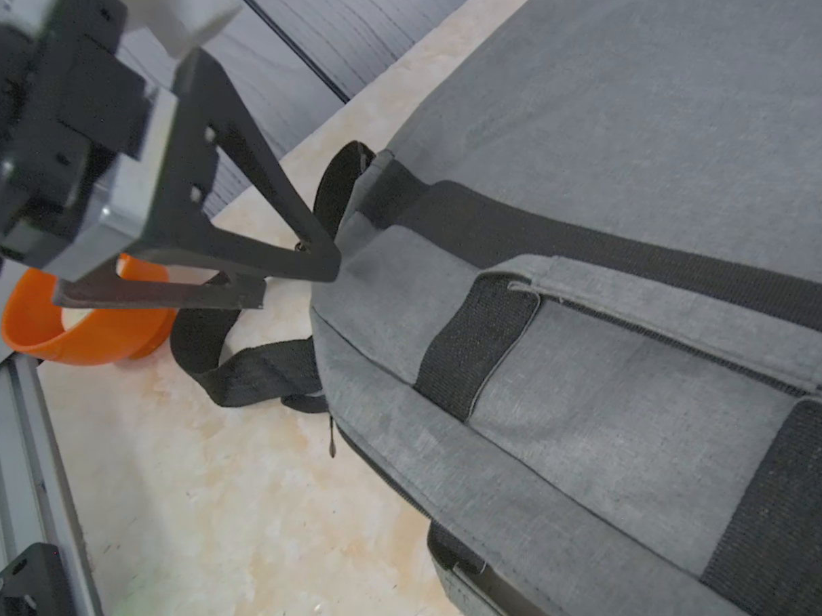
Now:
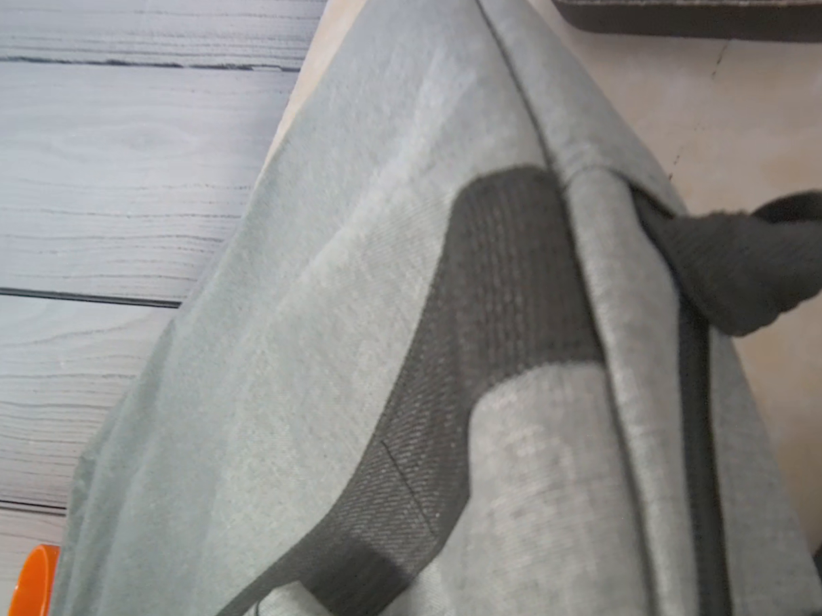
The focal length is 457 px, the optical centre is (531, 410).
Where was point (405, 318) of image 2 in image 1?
out of view
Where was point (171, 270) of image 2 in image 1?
[324, 31]
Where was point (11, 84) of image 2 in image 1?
out of view
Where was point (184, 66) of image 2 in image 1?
out of view
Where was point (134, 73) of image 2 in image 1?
out of view
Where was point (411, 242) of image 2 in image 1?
out of view
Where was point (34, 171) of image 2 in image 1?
out of view
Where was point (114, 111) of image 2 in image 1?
out of view
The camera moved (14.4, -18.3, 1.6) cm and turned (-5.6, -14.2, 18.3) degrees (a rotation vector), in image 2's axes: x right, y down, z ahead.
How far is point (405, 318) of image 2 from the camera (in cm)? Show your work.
Match in image 1: out of view, so can't triangulate
Depth ~ 9.2 cm
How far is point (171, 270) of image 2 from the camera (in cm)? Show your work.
Match in image 1: (324, 31)
Lens distortion: small, but non-square pixels can throw off triangulation
Depth ~ 41.4 cm
